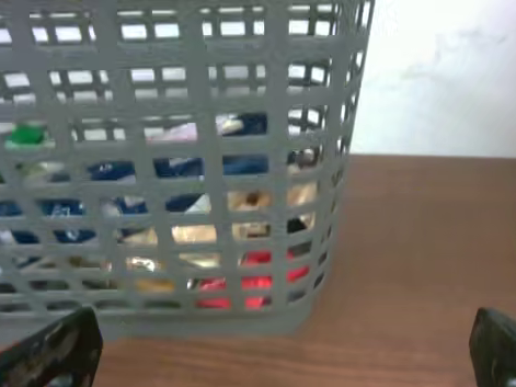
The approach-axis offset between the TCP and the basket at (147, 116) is 3.8 in.
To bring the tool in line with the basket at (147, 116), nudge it left.
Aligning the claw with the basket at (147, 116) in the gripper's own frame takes 2.7 in left and 1.4 in up.
